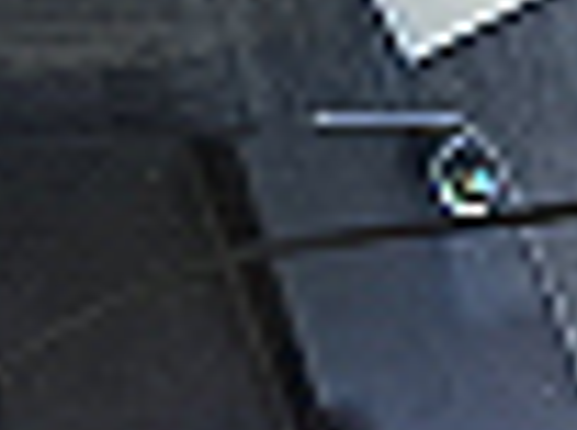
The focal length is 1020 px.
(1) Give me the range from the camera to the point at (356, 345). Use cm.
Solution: The estimated depth of the point at (356, 345) from the camera is 64.0 centimetres.
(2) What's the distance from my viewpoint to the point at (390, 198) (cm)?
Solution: The distance from the camera to the point at (390, 198) is 70.2 centimetres.
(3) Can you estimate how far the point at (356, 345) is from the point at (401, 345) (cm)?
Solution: A straight line from the point at (401, 345) to the point at (356, 345) would be 3.7 centimetres long.
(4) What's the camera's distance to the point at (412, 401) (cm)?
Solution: In camera coordinates, the point at (412, 401) has a depth of 64.9 centimetres.
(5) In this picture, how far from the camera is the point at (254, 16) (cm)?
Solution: Along the camera's viewing axis, the point at (254, 16) is 103.0 centimetres out.
